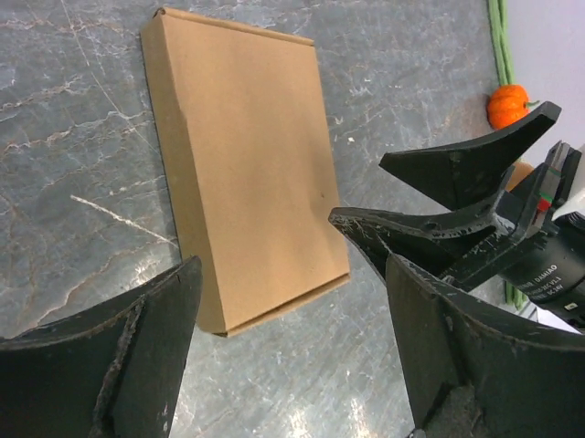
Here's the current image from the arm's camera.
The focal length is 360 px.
Input: Which is the closer of the two, point column 398, row 118 or point column 281, row 69?
1. point column 281, row 69 2. point column 398, row 118
Output: 1
Input: ok so point column 262, row 219 and point column 29, row 239, which one is further away from the camera in this shot
1. point column 29, row 239 2. point column 262, row 219
Output: 2
Input: the depth at point column 239, row 122?
1. 23.6 cm 2. 47.9 cm
Output: 1
Input: camera to point column 113, row 125 distance pls
1. 35.5 cm 2. 13.1 cm 3. 21.5 cm
Output: 3
Input: What distance separates point column 281, row 69 from point column 262, row 219?
1. 19.6 cm 2. 11.3 cm 3. 59.1 cm 4. 34.0 cm
Output: 2
